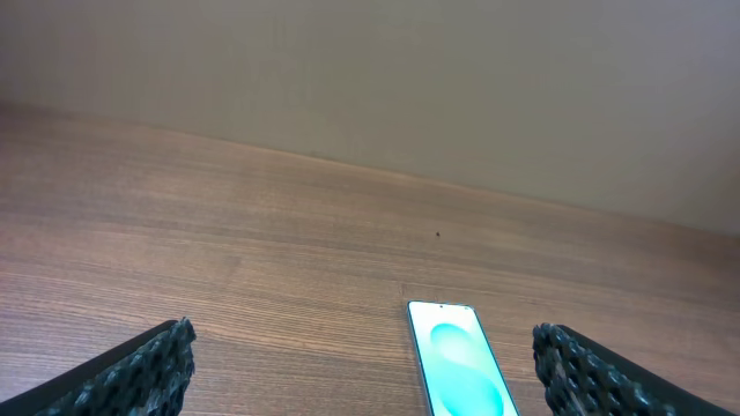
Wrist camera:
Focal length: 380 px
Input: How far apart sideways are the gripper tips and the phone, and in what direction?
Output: 2.8 inches to the right
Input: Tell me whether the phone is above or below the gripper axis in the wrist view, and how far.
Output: 6.9 inches down
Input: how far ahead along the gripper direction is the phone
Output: 5.4 inches
